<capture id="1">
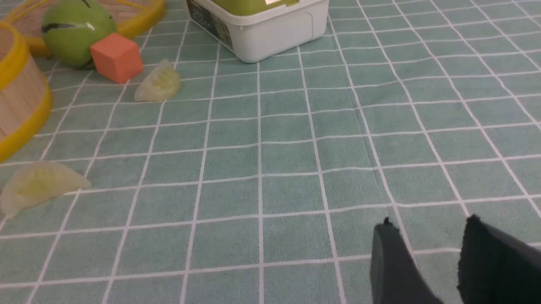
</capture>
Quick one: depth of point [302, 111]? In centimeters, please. Roughly 36.2 centimeters.
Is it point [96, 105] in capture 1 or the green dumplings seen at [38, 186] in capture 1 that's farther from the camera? Point [96, 105] in capture 1.
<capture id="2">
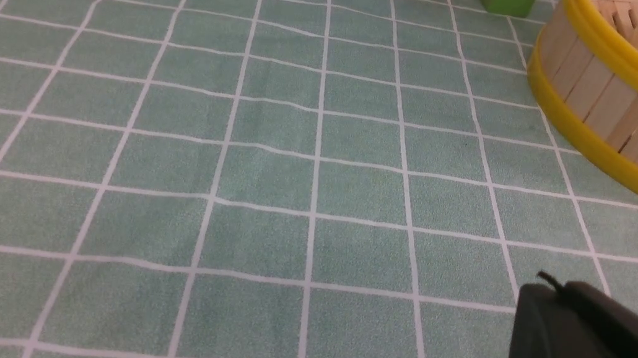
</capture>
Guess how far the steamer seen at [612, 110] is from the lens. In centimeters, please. Roughly 31.1 centimeters.
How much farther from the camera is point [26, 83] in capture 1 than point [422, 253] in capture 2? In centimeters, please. 9.5 centimeters.
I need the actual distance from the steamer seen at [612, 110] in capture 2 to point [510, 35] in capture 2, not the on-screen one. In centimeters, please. Roughly 13.3 centimeters.
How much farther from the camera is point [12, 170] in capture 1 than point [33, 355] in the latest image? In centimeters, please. 13.0 centimeters.
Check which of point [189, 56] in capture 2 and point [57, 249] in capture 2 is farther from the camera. Point [189, 56] in capture 2.
